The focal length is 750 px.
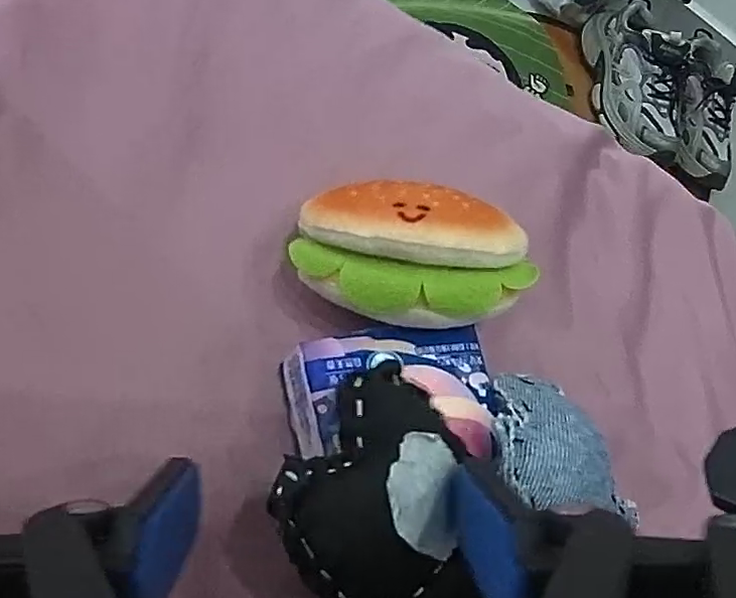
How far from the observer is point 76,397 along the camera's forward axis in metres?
0.16

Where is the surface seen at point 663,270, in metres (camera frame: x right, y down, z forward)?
(0.104, -0.010, 0.248)

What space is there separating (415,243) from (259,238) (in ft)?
0.15

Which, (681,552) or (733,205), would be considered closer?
(681,552)

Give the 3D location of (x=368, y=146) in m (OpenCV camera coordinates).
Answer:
(0.000, -0.046, 0.222)

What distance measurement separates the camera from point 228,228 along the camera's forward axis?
194 mm

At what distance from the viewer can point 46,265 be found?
0.17m

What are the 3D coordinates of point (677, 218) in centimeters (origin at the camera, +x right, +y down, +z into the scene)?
(11.6, -3.0, 26.2)

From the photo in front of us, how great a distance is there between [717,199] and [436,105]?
3.080 feet

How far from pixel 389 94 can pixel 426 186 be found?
0.187 feet

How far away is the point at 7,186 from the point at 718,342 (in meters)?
0.23

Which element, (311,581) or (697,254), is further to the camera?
(697,254)

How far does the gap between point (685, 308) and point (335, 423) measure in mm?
147

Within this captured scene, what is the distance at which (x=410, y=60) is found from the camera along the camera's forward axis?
24.3 centimetres

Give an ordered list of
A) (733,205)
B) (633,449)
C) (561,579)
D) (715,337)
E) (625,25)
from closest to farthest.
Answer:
(561,579) < (633,449) < (715,337) < (625,25) < (733,205)

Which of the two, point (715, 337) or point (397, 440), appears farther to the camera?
point (715, 337)

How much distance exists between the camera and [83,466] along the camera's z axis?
157 millimetres

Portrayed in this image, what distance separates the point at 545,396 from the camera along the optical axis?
0.626 feet

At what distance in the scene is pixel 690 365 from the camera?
236 mm

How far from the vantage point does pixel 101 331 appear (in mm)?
171

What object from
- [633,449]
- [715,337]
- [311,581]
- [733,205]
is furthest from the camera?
[733,205]

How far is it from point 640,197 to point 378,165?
104mm

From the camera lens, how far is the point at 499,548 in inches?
4.13
